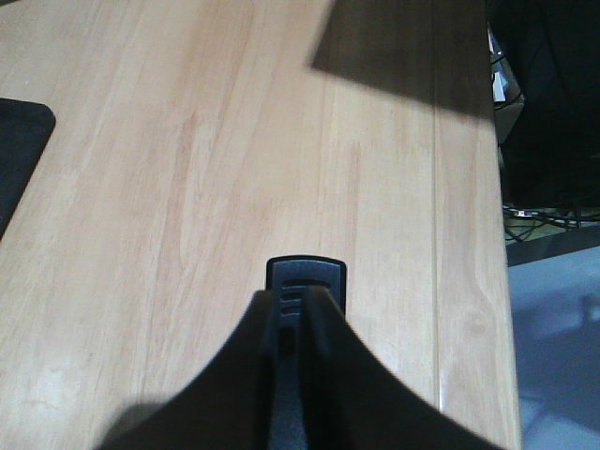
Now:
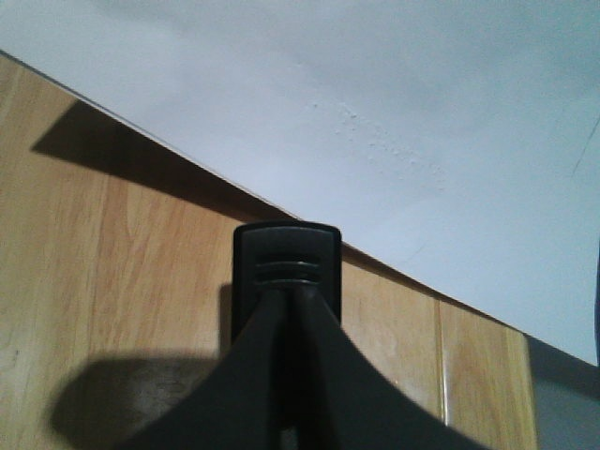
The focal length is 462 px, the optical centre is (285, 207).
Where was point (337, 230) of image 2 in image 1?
[344, 264]
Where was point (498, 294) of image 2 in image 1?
[489, 324]
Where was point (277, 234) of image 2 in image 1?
[296, 265]
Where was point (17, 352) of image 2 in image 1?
[90, 354]
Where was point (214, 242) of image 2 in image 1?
[249, 271]
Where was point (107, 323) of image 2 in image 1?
[162, 334]
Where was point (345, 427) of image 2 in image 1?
on the gripper
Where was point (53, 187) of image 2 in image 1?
[123, 222]
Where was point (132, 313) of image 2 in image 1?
[182, 327]
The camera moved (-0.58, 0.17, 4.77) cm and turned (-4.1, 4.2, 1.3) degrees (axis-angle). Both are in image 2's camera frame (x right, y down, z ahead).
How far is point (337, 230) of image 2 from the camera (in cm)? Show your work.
Same point in image 1: (344, 264)
Lens distortion: small
Without the rotation = (344, 264) rotated by (4.1, -4.2, -1.3) degrees = (310, 229)
Parallax in x = 310 - 337 = -27 px
Pixels from centre = 310 - 285 = 25 px
Depth = (focal length · move right - pixels from centre · move ahead) / parallax = (462 · (-0.58) - 25 · 4.77) / (-27) = (-267.96 - 119.25) / (-27) = -387.21 / (-27) = 14.3 cm
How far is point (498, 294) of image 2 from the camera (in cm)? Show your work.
Same point in image 1: (489, 324)
Lens distortion: small
Without the rotation = (489, 324) rotated by (4.1, -4.2, -1.3) degrees = (449, 283)
Parallax in x = 449 - 498 = -49 px
Pixels from centre = 449 - 285 = 164 px
Depth = (focal length · move right - pixels from centre · move ahead) / parallax = (462 · (-0.58) - 164 · 4.77) / (-49) = (-267.96 - 782.28) / (-49) = -1050.24 / (-49) = 21.4 cm
